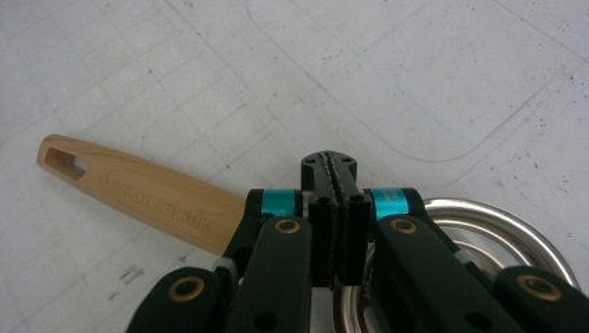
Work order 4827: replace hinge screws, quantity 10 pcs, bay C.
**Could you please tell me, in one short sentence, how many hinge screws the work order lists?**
The work order lists 10 pcs of hinge screws.

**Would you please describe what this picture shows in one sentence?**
A black gripper with teal bands is seen over a pale, scuffed surface, with a wooden handle to the left and a shiny round metal object to the right.

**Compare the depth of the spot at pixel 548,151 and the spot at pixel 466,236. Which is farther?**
spot at pixel 548,151

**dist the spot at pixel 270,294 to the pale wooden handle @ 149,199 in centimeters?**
8.1

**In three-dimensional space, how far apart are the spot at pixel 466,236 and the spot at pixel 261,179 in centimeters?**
7.7

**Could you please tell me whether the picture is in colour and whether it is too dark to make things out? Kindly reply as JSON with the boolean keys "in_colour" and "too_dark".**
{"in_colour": true, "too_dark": false}

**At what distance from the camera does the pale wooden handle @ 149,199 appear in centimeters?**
11.1

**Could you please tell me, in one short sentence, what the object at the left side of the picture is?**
It is a light brown wooden handle with a hole near its end.

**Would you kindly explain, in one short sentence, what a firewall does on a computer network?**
A firewall filters network traffic and blocks connections that its rules do not allow.

